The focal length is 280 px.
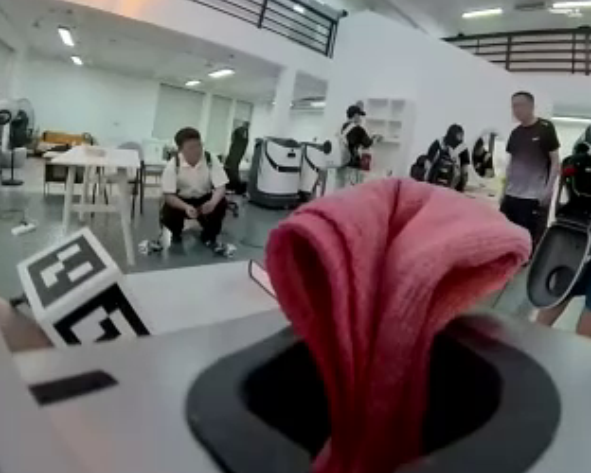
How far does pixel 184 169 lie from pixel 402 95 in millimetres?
2966

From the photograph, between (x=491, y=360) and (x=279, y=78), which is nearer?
(x=491, y=360)

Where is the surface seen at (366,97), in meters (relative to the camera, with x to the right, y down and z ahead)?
(1.017, -2.111, 3.907)

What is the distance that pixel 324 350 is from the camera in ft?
0.279

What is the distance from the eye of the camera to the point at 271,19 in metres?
3.893

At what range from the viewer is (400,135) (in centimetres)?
360.6

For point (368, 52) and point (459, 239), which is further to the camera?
point (368, 52)

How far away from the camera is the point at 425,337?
78 millimetres

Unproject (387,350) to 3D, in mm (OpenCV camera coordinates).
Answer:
(24, 33, 79)

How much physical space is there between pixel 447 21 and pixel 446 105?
3.950 metres

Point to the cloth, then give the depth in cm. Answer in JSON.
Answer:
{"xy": [376, 309], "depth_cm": 8.2}

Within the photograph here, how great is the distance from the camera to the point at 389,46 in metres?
3.418

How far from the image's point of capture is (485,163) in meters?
2.671

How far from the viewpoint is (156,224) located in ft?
10.610

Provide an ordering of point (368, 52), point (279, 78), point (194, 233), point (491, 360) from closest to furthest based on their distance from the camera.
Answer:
point (491, 360) → point (194, 233) → point (368, 52) → point (279, 78)

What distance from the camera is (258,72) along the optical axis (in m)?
4.567

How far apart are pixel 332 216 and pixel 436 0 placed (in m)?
7.796

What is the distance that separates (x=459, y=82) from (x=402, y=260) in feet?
12.793
